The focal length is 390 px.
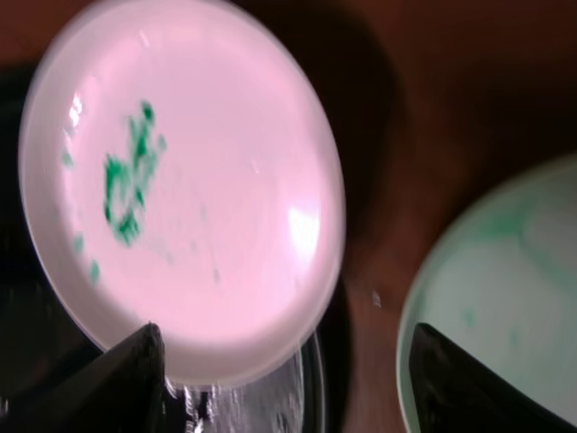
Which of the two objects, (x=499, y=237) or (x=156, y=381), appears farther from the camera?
(x=499, y=237)

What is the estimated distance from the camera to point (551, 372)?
178 mm

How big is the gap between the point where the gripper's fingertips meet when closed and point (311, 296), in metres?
0.099

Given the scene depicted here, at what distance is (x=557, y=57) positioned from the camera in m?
0.179

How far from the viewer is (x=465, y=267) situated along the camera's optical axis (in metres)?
0.177

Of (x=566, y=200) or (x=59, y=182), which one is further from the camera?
(x=59, y=182)

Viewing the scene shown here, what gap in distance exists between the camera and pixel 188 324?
22.1 cm

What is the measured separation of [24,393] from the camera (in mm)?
253

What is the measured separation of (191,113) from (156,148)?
30mm

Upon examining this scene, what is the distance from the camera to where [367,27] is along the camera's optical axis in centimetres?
20.0

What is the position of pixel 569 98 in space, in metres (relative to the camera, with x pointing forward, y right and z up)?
(0.179, 0.128, 0.054)

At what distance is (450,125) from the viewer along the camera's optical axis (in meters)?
0.192

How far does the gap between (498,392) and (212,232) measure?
6.66 inches

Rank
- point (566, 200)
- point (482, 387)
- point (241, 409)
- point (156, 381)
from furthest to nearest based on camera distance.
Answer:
point (241, 409) > point (566, 200) > point (156, 381) > point (482, 387)

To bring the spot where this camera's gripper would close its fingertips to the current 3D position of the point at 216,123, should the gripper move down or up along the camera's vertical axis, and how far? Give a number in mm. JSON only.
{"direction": "up", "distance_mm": 82}

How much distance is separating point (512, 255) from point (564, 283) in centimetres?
2.4

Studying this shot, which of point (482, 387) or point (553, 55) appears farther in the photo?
point (553, 55)

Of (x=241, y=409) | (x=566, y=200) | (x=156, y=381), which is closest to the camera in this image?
(x=156, y=381)

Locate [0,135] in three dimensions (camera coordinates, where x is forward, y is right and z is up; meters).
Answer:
(0.249, -0.188, 0.053)

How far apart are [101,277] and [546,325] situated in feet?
0.776

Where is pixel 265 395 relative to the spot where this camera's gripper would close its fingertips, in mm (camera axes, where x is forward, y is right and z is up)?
(119, -11, -64)

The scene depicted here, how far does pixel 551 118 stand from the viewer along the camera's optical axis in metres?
0.181

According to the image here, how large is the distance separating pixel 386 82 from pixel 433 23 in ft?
0.116

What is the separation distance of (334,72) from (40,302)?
23.1cm

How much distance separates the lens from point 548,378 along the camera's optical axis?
0.584 feet

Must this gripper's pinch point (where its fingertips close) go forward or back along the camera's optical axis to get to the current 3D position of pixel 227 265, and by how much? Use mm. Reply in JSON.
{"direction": "forward", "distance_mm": 117}

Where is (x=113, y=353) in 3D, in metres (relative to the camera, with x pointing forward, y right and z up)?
(0.075, -0.034, -0.027)
